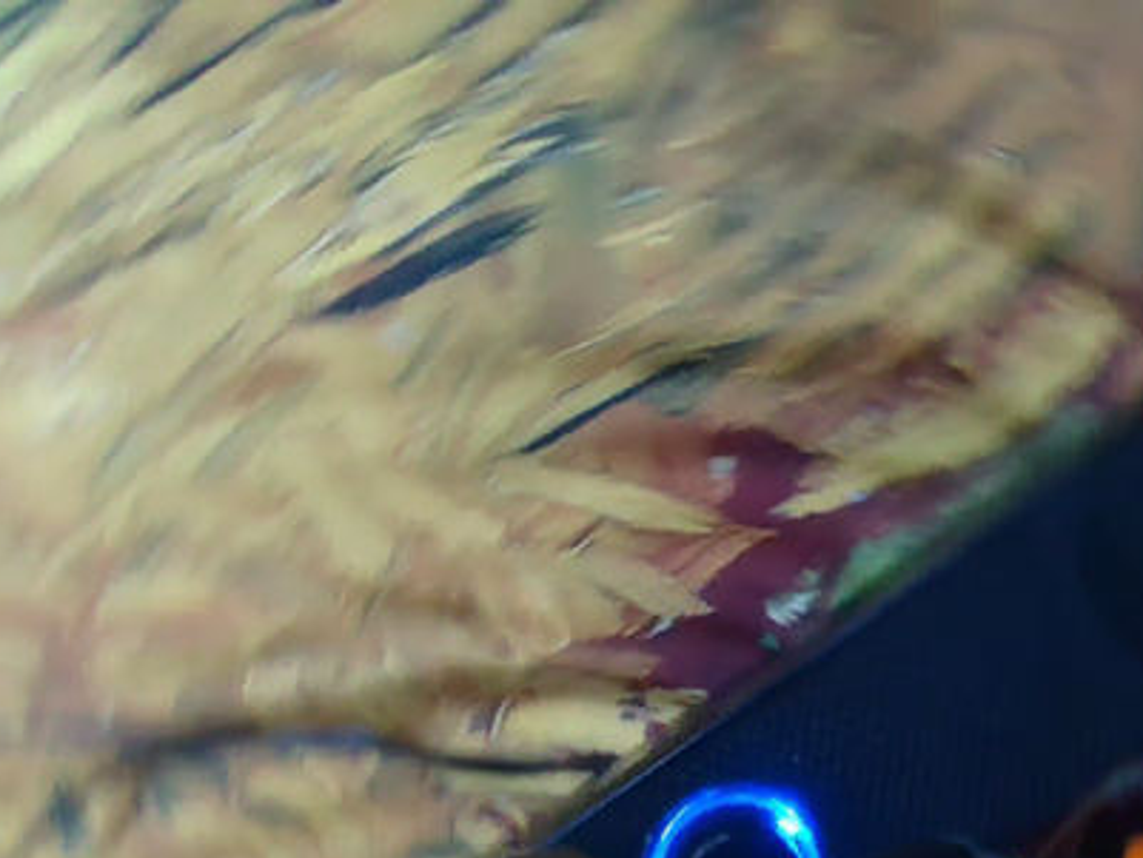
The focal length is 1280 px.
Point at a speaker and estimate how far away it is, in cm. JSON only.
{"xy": [944, 725], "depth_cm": 27.1}
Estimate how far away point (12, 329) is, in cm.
31.9
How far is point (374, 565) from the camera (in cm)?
31.9
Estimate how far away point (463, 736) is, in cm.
31.7
